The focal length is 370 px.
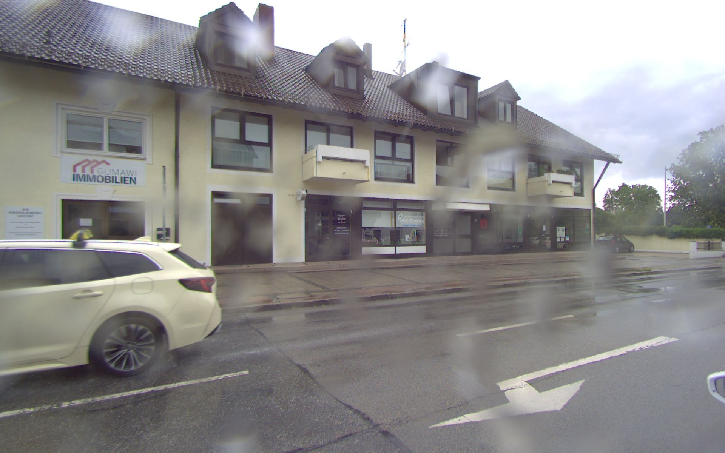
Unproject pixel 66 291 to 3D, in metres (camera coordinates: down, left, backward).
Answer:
(0.60, 3.01, -3.74)

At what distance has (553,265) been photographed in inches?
643

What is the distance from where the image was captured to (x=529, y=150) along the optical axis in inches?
856

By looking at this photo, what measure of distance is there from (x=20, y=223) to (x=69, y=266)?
31.8 ft

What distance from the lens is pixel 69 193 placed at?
11.3 metres

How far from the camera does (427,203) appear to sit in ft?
60.0

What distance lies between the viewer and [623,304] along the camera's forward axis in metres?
7.79

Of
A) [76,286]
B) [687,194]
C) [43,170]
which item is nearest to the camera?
[76,286]

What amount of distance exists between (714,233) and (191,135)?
36.2 m

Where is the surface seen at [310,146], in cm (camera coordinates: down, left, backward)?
(-297, 202, -1387)

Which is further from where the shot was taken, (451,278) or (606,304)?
(451,278)

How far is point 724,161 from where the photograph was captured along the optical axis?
32906 mm

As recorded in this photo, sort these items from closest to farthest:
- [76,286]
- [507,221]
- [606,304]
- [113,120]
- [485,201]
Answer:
[76,286] < [606,304] < [113,120] < [485,201] < [507,221]

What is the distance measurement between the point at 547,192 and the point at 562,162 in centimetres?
369

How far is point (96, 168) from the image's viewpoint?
11.6 meters

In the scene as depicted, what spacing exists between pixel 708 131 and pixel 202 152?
4375cm

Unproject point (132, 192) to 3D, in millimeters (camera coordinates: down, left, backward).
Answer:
(-1159, 7582, -12115)

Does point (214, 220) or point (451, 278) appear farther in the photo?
point (214, 220)

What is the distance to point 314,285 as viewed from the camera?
1005 centimetres

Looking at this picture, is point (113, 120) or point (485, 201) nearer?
point (113, 120)

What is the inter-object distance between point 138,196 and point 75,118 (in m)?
2.99

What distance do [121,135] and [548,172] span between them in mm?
19806

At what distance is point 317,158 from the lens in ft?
45.4
